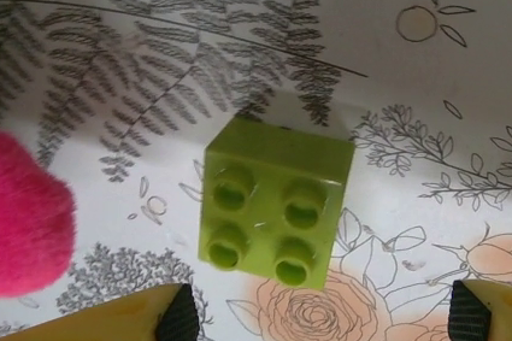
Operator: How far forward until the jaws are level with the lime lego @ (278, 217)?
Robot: About 1.6 cm.
